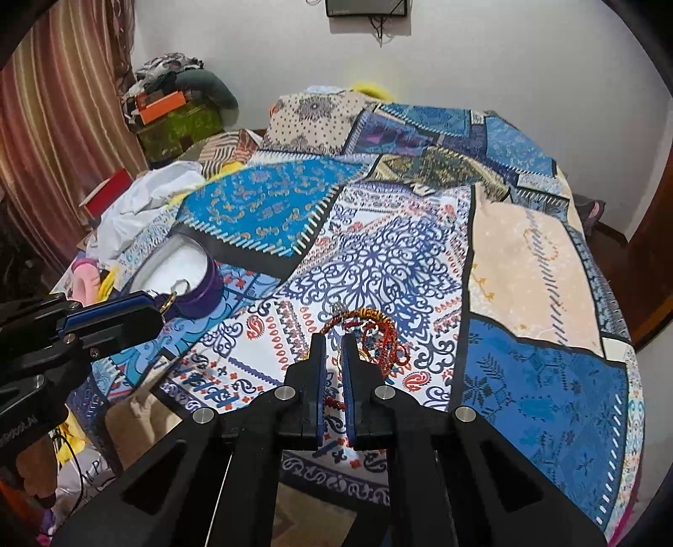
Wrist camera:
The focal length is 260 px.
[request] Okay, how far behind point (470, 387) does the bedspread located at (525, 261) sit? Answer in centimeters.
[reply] 9.3 cm
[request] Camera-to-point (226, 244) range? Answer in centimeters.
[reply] 29.0 cm
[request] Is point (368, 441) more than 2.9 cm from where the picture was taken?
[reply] yes
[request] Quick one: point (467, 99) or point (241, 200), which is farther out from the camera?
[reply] point (467, 99)
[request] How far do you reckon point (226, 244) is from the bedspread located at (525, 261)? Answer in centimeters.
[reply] 33.6 cm
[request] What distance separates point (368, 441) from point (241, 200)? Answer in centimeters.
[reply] 33.4 cm
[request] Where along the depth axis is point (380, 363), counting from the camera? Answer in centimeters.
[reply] 14.3 cm
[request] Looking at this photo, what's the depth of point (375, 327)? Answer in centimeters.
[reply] 16.1 cm
